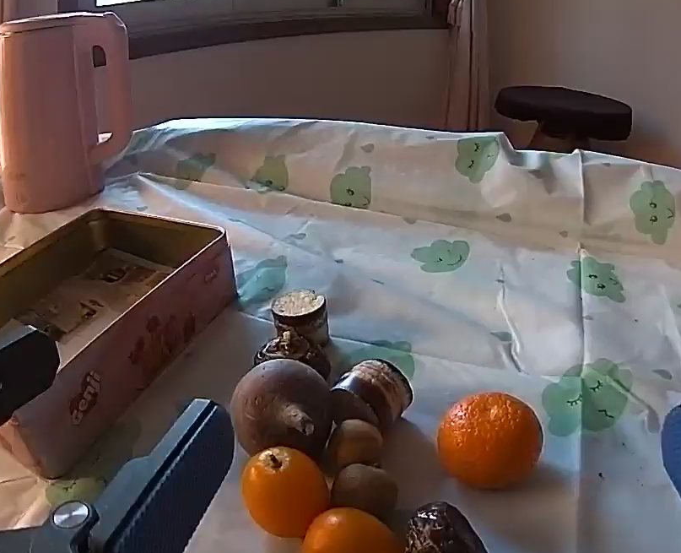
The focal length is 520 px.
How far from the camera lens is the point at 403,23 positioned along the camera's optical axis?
6.579ft

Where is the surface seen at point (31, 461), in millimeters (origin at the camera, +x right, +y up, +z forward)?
(-160, -92, 216)

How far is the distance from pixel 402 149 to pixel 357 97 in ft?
5.148

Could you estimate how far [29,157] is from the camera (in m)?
0.501

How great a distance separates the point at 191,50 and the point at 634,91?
1.943 metres

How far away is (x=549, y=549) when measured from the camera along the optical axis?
0.178 meters

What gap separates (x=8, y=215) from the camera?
1.702 ft

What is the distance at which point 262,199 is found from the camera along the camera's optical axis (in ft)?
1.638

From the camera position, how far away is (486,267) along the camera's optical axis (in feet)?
1.285

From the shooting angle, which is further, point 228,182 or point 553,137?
point 553,137

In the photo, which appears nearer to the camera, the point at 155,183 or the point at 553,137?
the point at 155,183

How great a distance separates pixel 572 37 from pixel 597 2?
22.2cm

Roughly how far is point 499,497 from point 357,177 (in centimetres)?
35.2

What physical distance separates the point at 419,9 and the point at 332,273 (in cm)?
217.0

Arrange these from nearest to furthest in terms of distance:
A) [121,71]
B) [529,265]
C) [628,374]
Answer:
[628,374], [529,265], [121,71]

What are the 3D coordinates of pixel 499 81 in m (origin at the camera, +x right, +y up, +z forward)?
(0.796, 1.010, 2.447)

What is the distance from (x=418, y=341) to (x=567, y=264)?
0.160 m

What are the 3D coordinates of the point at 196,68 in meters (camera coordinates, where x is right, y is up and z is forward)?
(-0.446, 0.593, 1.401)

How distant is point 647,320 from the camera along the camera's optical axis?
0.315m

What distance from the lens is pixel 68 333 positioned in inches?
12.88

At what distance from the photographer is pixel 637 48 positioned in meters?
1.947

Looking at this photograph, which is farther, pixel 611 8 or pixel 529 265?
pixel 611 8

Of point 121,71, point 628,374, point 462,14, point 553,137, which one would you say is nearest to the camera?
point 628,374
